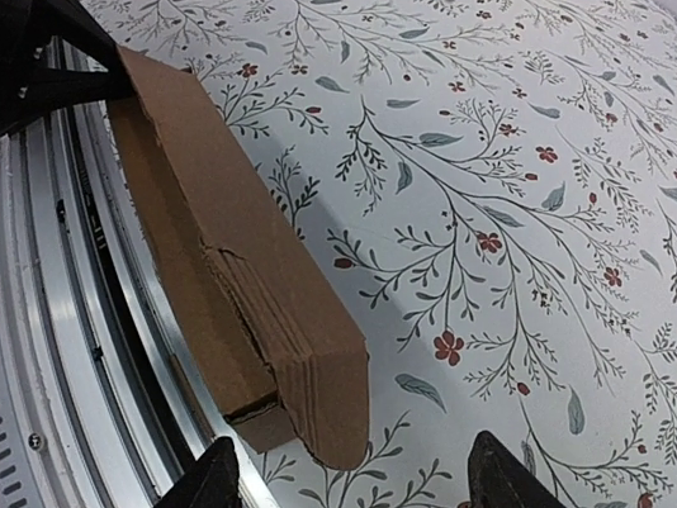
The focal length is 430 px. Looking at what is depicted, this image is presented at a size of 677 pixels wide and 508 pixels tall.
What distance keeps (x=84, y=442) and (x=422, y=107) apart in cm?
32.7

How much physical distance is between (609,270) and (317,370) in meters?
0.219

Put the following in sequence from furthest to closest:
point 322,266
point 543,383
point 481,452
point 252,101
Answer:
point 252,101 > point 322,266 > point 543,383 > point 481,452

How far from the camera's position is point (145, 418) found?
0.709 feet

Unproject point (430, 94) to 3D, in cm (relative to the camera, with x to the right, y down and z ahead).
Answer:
(7.3, -12.7, 32.2)

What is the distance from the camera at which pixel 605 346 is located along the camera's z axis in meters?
0.220

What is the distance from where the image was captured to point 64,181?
297 mm

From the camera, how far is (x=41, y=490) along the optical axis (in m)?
0.187

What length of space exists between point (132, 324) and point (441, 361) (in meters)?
0.192

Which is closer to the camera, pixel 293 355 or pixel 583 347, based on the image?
pixel 293 355

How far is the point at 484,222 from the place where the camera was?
0.867 feet

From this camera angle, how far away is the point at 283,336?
4.72 inches

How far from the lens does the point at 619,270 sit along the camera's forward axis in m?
0.242

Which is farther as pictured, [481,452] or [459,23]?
[459,23]

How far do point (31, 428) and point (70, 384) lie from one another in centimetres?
4.2

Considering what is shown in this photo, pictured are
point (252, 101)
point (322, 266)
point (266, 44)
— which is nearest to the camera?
point (322, 266)

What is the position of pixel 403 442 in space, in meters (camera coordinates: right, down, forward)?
(0.033, 0.097, 0.205)

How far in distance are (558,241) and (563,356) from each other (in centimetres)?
7.7

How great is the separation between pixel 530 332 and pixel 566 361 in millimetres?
28

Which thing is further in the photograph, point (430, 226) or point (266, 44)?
point (266, 44)

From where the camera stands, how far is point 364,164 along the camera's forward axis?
0.952ft

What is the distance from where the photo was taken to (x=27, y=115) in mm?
158

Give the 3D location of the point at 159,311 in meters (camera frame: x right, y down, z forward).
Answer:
(-0.113, 0.037, 0.256)
